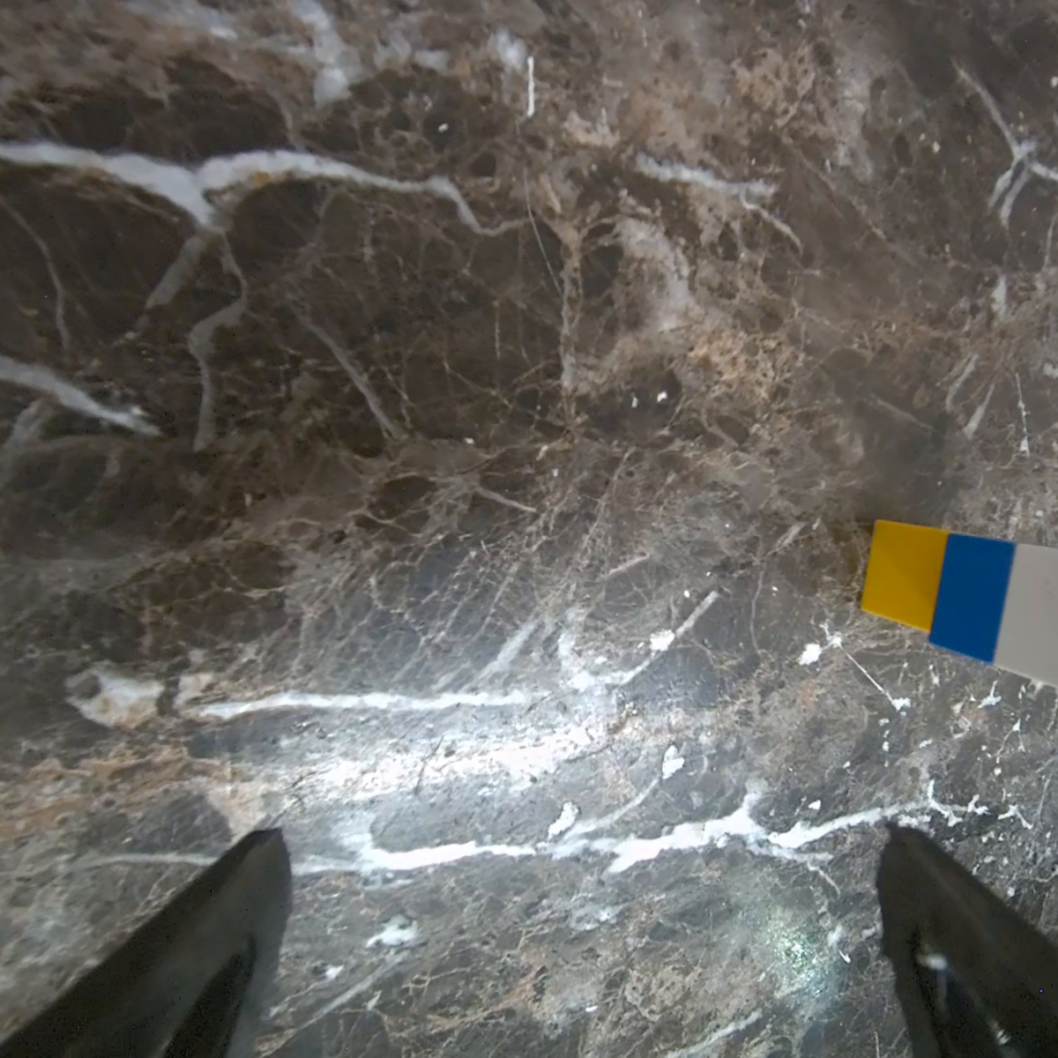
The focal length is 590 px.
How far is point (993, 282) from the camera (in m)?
0.224
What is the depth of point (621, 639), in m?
0.179
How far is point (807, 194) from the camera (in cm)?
18.4
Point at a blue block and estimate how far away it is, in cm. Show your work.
Position in the image: (974, 560)
Edge pixels: (960, 652), (982, 538)
Size in pixels = √((982 − 960)² + (652 − 538)²) = 116 px
Actual size ≈ 3.1 cm
Depth = focal length × actual size ÷ size in pixels = 590 × 3.1 ÷ 116 = 15.8 cm
